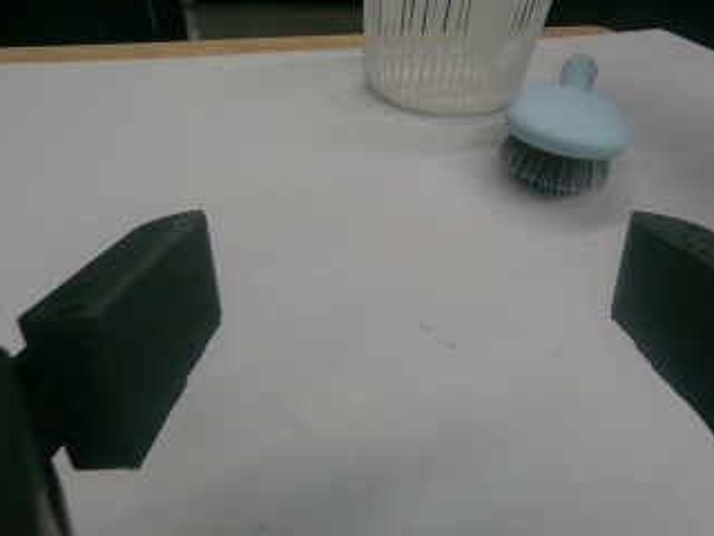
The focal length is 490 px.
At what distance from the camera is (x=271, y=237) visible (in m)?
0.235

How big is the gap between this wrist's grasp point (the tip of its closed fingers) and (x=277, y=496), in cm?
8.7

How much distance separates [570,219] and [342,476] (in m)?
0.196

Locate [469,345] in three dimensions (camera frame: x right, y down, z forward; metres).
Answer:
(0.046, 0.031, 0.193)

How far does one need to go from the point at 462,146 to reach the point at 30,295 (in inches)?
10.01

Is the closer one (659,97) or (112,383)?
(112,383)

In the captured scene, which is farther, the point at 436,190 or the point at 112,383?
the point at 436,190

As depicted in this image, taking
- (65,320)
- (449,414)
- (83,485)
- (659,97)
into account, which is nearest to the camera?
(65,320)

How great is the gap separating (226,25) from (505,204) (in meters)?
1.555

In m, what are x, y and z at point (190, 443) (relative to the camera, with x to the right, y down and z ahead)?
(-0.051, 0.054, 0.154)

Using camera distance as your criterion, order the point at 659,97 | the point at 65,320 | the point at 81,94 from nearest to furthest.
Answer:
the point at 65,320
the point at 81,94
the point at 659,97

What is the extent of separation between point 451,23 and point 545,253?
0.169 meters

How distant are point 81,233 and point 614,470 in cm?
23.5

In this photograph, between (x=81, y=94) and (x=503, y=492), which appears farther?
(x=81, y=94)

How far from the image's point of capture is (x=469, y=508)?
144 millimetres

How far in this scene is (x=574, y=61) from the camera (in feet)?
1.038

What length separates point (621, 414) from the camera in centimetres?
17.2

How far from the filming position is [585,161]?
0.276 metres

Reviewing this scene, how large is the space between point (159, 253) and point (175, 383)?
0.072 feet

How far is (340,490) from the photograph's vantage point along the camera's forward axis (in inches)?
5.75

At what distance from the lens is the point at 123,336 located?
0.071 meters

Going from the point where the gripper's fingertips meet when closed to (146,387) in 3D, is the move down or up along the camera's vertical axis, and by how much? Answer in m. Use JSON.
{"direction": "down", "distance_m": 0.023}

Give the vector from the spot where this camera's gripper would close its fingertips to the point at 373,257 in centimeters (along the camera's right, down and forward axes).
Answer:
(-0.5, 0.0, 12.2)

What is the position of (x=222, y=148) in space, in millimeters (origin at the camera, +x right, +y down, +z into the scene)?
(-79, -71, 293)

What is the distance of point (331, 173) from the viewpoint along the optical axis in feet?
0.933

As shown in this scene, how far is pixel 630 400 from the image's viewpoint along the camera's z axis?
6.98 inches

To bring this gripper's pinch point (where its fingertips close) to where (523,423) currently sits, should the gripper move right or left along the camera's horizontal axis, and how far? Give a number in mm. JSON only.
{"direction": "right", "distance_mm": 46}
